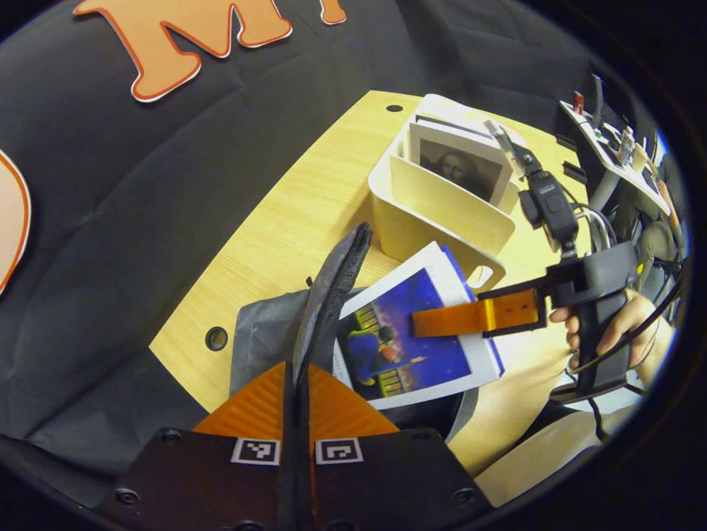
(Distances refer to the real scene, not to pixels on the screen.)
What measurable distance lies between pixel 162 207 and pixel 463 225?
51.3 cm

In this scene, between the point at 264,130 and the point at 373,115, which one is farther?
the point at 373,115

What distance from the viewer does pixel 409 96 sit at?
77.9 centimetres

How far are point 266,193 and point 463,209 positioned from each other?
0.46 m

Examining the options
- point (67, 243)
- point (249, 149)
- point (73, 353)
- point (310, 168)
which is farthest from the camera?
point (310, 168)

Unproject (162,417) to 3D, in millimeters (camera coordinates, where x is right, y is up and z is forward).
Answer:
(-441, -450, 427)

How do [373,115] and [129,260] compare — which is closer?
[129,260]

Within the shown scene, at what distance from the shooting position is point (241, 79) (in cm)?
31.4

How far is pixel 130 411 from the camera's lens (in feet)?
1.24

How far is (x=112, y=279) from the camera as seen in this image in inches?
11.54

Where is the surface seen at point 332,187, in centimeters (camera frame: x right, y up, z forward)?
(-4.3, 20.8, 60.3)

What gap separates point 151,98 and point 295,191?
42.5 cm

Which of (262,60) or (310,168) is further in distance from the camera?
(310,168)

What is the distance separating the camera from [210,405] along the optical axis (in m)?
0.40

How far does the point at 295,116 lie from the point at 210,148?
0.27 meters

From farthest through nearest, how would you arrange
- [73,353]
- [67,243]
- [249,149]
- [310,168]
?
1. [310,168]
2. [249,149]
3. [73,353]
4. [67,243]

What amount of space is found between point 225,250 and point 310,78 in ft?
1.71

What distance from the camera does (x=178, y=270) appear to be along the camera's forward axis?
1.461 feet

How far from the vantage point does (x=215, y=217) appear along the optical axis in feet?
1.55

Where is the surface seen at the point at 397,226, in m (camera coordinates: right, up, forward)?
(0.068, 0.065, 0.395)

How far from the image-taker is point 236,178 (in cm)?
47.1

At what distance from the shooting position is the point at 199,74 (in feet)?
0.78

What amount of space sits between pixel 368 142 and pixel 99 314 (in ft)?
2.56
